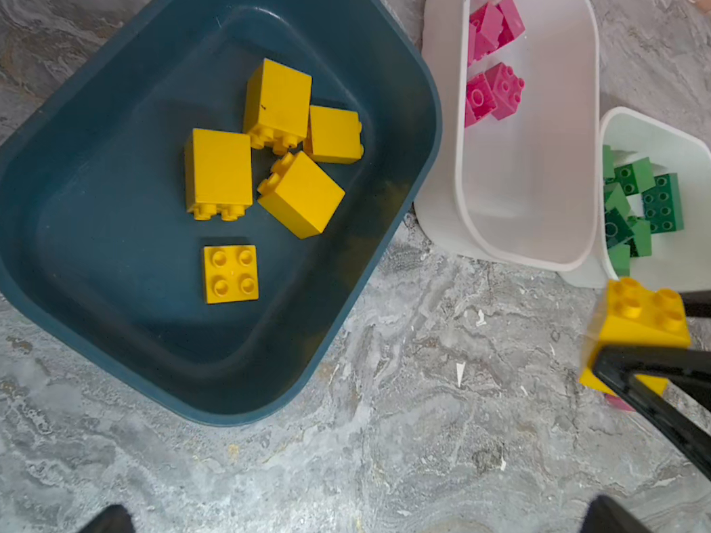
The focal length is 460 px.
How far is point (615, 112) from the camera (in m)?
0.414
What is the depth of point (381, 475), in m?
0.338
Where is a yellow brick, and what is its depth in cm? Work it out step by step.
Position in the image: (300, 192)
Opposite edges: (271, 170), (329, 219)
Span in the image = √((329 − 271)² + (219 − 170)²) = 76 px
True span ≈ 4.5 cm
Depth = focal length × true span ÷ span in the image = 460 × 4.5 ÷ 76 = 27.2 cm
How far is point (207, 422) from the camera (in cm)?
21.2
